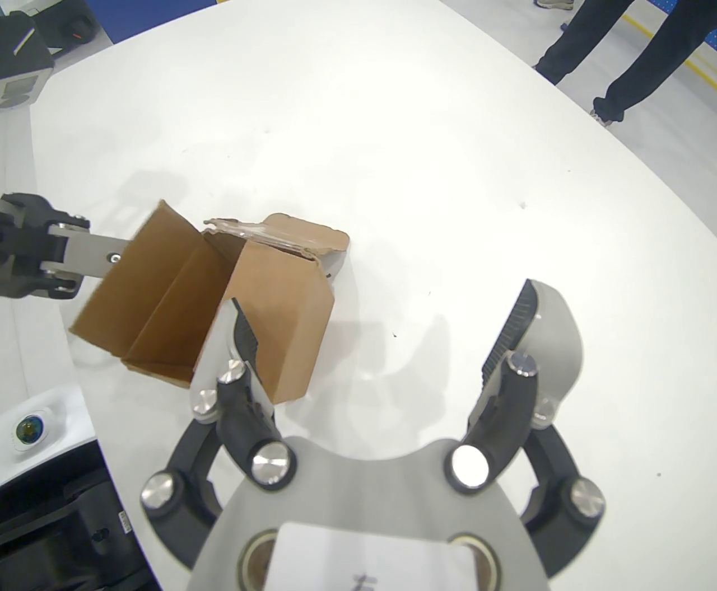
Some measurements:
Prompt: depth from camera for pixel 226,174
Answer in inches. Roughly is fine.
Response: Maybe 10in.

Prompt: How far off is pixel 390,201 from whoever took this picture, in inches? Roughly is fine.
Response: It's roughly 10in from the lens.

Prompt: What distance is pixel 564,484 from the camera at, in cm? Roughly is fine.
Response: About 6cm from the camera.

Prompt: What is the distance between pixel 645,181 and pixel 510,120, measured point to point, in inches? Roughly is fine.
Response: Around 7in, point to point.

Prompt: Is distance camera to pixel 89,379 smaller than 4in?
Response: Nope.

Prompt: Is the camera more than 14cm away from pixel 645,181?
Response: Yep.

